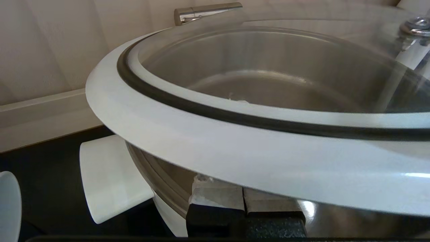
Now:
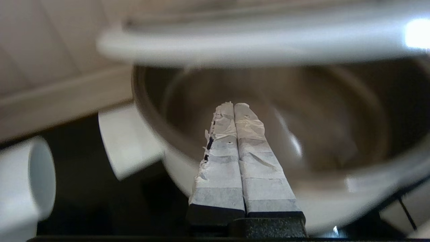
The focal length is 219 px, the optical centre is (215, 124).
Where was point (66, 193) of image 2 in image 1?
[36, 231]
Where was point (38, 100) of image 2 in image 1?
[20, 116]
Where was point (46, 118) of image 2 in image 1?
[26, 137]
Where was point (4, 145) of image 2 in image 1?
out of view
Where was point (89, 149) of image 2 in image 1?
[71, 176]
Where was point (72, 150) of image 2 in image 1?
[51, 176]
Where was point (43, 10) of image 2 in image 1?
[34, 22]
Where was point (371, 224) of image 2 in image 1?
out of view
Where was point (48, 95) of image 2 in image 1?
[32, 111]
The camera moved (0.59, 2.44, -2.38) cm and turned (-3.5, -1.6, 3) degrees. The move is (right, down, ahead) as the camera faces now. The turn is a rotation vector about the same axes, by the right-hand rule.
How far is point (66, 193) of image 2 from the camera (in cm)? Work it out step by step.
In image 1: (36, 231)
Lens distortion: small
Corrected for the turn = (36, 231) rotated by (3.5, 1.6, -3) degrees = (56, 221)
Disparity in y = 221 - 193 = 28 px
Pixels from centre = 221 - 124 = 97 px
Depth = (focal length × move down - pixels from centre × move ahead) / disparity = (219 × 2.44 - 97 × (-2.38)) / 28 = (534.36 - (-230.86)) / 28 = 765.22 / 28 = 27.3 cm
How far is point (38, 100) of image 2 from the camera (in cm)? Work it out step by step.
In image 1: (20, 116)
Lens distortion: small
Corrected for the turn = (20, 116) rotated by (3.5, 1.6, -3) degrees = (30, 113)
Disparity in y = 113 - 100 = 13 px
Pixels from centre = 113 - 124 = -11 px
Depth = (focal length × move down - pixels from centre × move ahead) / disparity = (219 × 2.44 - (-11) × (-2.38)) / 13 = (534.36 - 26.18) / 13 = 508.18 / 13 = 39.1 cm
